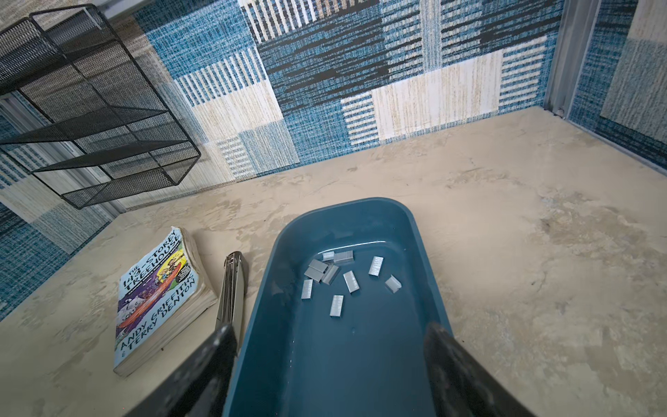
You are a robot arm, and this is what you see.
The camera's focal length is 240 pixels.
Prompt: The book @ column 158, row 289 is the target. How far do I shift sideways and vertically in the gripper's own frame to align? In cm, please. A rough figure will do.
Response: left by 26 cm and down by 18 cm

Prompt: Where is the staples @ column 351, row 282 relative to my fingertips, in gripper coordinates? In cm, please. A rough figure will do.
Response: right by 3 cm, down by 12 cm and forward by 15 cm

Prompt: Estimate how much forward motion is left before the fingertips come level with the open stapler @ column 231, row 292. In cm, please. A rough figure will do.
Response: 17 cm

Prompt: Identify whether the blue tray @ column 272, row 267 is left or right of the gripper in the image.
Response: left

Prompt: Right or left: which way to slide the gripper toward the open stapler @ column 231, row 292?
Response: left

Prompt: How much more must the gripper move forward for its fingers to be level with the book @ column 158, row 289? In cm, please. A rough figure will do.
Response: 21 cm

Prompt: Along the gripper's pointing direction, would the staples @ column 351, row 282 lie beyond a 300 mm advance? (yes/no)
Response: no

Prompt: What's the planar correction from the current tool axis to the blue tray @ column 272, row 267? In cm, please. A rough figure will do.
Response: left by 6 cm and down by 9 cm

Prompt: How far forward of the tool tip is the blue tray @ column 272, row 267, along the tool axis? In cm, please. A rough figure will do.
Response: 14 cm

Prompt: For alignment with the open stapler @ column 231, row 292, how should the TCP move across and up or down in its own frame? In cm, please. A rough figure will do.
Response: left by 13 cm and down by 15 cm

